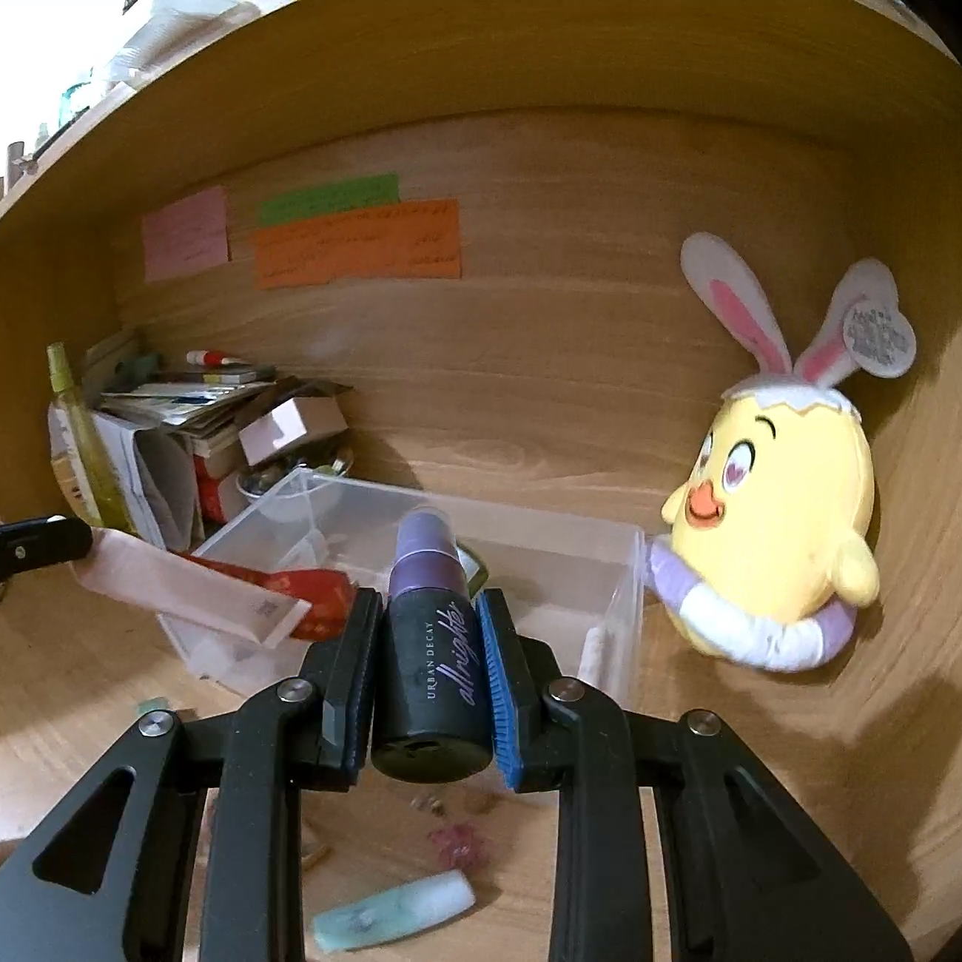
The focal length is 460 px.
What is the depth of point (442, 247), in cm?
32.4
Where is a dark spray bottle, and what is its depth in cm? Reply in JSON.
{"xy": [434, 659], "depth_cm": 9.1}
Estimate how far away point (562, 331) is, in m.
0.324
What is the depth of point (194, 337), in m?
0.456
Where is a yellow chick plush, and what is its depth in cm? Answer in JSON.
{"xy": [778, 518], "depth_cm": 18.4}
